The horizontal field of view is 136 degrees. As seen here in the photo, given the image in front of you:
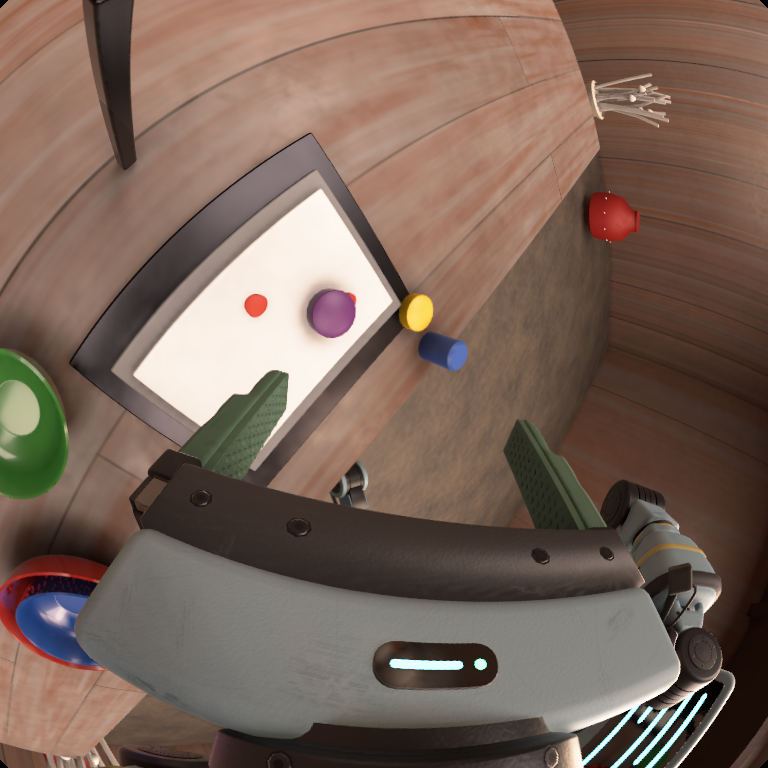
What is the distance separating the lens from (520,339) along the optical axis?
7.282 ft

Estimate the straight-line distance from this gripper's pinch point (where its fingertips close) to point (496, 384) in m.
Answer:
2.185

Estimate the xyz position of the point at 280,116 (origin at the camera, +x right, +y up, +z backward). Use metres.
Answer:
(-0.083, 0.215, -0.188)

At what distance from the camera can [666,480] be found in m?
3.034

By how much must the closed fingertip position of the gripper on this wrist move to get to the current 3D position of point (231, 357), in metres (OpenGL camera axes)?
(-0.124, 0.035, -0.074)

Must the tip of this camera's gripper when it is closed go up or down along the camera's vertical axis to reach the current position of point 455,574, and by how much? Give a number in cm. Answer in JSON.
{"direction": "down", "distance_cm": 2.0}

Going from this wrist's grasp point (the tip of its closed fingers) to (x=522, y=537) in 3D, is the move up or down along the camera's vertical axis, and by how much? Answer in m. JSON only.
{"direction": "down", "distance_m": 0.019}

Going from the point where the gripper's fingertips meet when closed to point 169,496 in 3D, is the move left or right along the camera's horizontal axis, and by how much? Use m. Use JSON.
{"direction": "left", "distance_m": 0.051}

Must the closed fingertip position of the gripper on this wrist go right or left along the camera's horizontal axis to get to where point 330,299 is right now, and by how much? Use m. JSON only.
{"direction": "left", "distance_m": 0.050}

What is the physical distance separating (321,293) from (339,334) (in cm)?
3.7

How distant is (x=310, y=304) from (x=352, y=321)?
0.126 ft

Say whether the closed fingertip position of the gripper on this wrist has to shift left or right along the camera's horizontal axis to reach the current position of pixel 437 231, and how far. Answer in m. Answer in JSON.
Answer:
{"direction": "right", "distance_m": 0.052}

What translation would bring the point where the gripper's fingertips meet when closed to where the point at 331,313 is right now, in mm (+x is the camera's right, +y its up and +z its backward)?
(-50, 70, -96)

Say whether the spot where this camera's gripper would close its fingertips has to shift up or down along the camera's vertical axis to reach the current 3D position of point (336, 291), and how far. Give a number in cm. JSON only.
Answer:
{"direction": "up", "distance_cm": 8.7}

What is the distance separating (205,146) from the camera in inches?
6.53

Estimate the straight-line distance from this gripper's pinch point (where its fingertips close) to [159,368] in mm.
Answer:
174

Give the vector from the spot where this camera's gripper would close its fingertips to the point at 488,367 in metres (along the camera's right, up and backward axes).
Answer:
(0.673, 0.122, -1.886)

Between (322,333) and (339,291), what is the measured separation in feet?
0.118

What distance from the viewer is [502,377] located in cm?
221.8

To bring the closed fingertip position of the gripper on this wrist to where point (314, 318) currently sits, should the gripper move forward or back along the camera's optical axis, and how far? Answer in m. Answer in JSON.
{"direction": "forward", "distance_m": 0.092}
